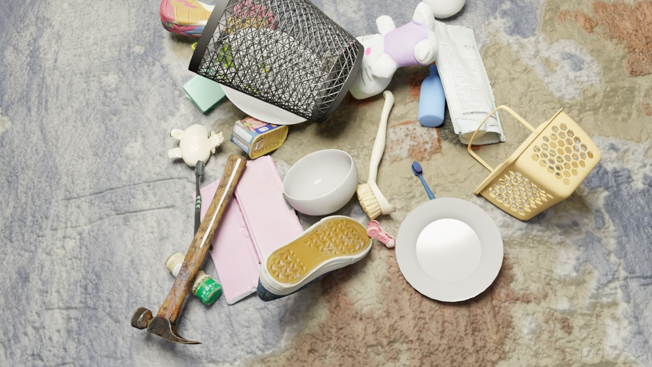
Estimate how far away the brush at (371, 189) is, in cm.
86.5
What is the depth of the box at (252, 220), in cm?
83.3
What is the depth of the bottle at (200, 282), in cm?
81.1
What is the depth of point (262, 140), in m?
0.854
